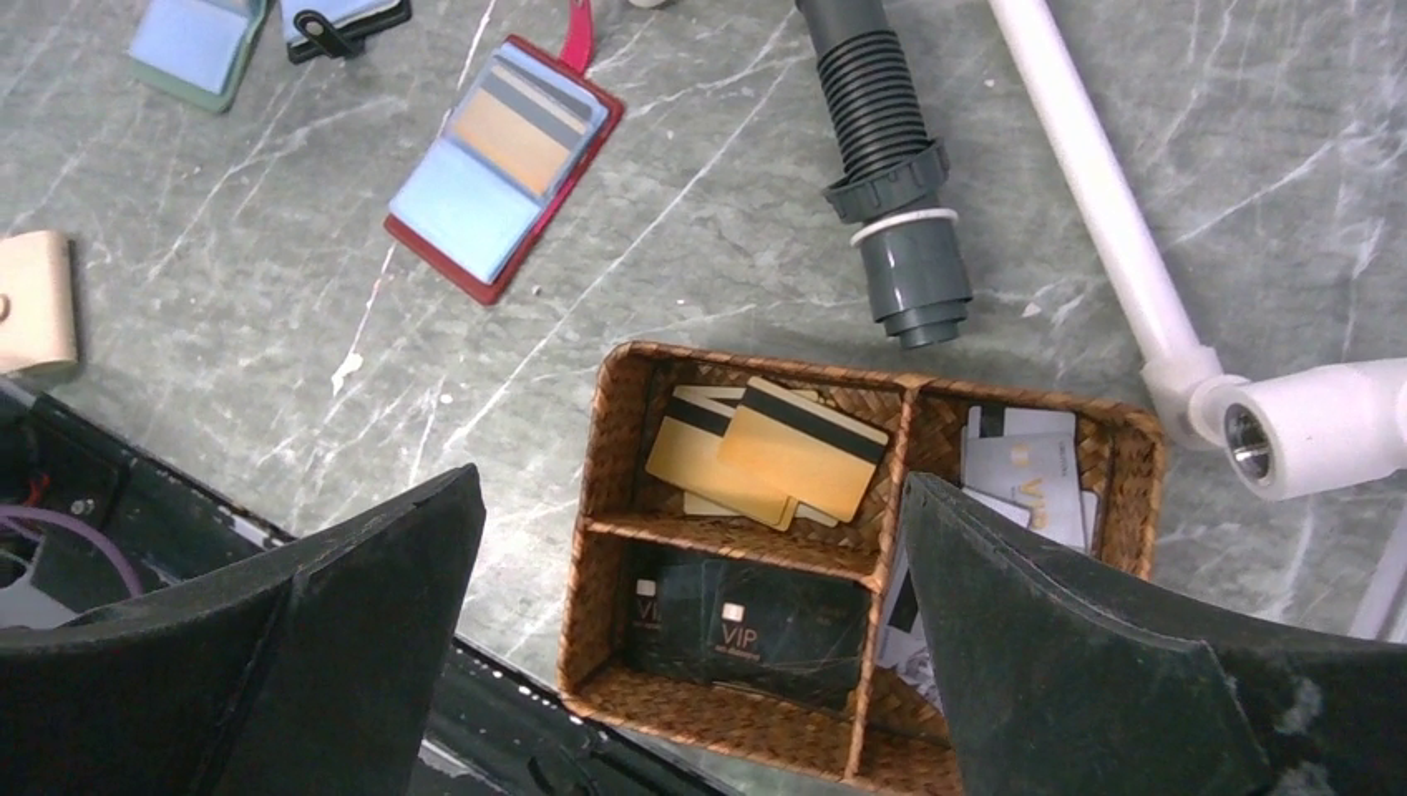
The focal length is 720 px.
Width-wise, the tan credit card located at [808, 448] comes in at 0.052 m.
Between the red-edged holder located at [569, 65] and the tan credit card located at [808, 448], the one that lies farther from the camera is the red-edged holder.
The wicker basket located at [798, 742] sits 0.362 m from the camera.
